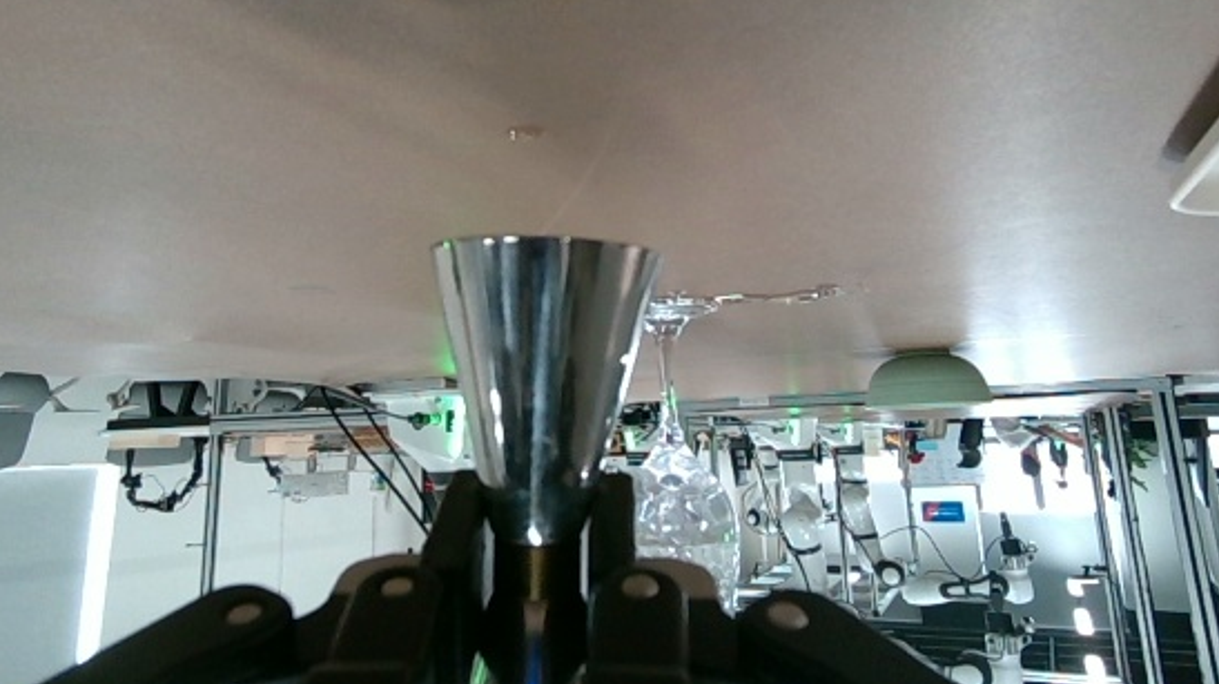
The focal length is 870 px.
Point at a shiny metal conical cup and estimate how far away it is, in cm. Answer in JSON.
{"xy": [544, 313], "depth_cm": 13.4}
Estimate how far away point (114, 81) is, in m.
0.197
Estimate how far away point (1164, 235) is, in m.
0.391
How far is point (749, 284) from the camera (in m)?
0.481
